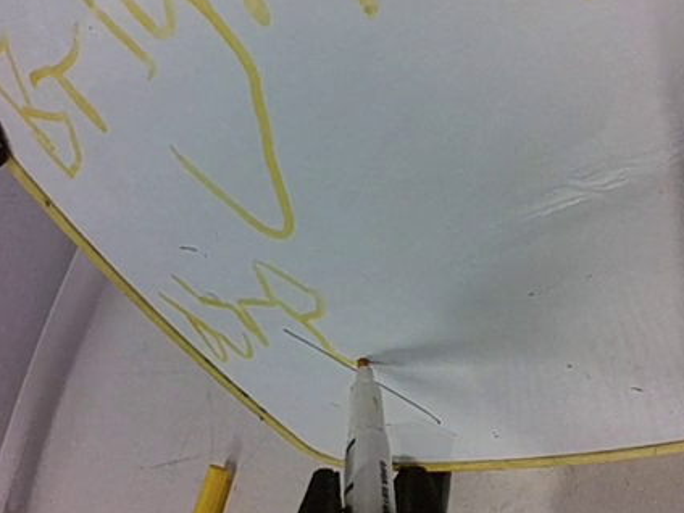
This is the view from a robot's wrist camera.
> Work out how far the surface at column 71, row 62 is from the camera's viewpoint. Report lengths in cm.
10.8 centimetres
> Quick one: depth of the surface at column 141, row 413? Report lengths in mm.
366 millimetres
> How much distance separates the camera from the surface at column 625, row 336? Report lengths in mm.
112 millimetres
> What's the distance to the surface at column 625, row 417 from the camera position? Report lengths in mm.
134 millimetres
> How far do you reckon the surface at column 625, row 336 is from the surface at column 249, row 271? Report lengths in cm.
9.1 centimetres
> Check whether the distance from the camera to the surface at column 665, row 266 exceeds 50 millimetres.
yes
